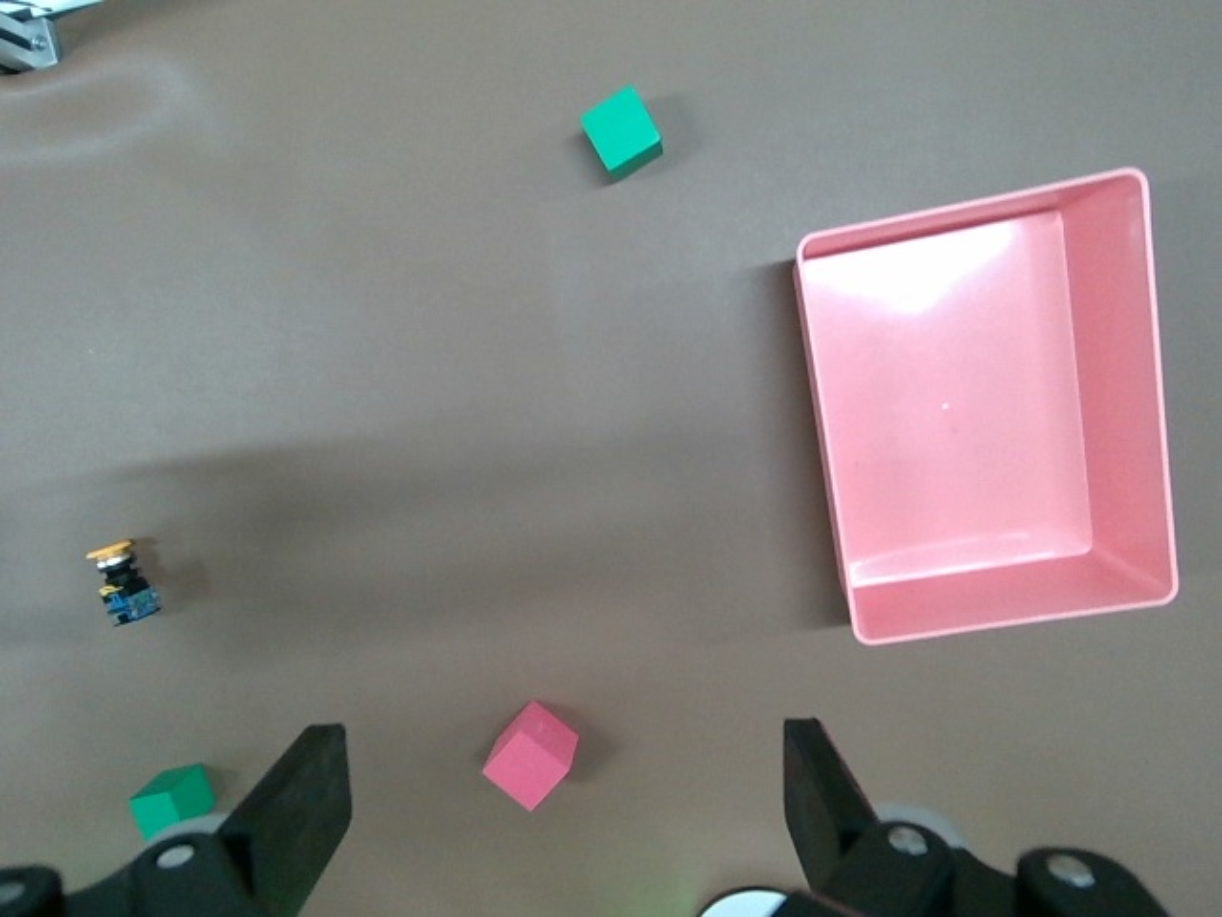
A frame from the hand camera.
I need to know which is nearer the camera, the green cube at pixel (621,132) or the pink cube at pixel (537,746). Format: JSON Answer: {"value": "green cube"}
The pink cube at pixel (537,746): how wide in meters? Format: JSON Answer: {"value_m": 0.069}
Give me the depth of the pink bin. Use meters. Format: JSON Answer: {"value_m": 0.627}
